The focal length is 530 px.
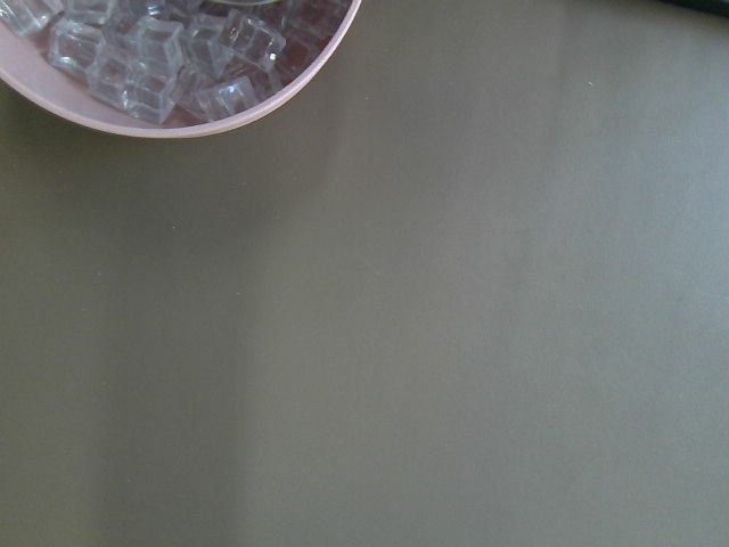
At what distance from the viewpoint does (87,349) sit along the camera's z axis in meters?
0.330

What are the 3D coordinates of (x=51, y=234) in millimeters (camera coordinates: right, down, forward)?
(-195, -23, 326)

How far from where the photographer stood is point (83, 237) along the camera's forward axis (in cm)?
32.8

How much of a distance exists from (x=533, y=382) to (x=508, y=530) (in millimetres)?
102

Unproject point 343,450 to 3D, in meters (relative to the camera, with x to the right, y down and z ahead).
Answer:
(-0.015, 0.117, 0.345)

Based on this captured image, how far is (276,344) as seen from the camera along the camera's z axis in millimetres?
339

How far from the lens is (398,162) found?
33.9 cm

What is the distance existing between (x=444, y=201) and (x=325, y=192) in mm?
78

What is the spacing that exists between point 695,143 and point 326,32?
0.256m

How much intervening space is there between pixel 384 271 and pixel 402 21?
0.525 ft

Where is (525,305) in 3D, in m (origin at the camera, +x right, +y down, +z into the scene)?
(0.106, 0.023, 0.349)

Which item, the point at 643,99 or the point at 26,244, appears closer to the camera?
the point at 26,244

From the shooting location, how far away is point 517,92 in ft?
1.124

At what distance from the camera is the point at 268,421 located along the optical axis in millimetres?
340

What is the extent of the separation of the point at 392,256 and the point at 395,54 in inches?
5.09

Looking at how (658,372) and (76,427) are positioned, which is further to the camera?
(658,372)

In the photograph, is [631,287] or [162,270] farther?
[631,287]

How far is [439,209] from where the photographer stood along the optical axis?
342 mm

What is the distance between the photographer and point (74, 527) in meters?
0.334

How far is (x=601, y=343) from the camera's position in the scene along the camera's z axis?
35.4cm

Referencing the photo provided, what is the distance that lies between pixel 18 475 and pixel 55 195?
178 mm
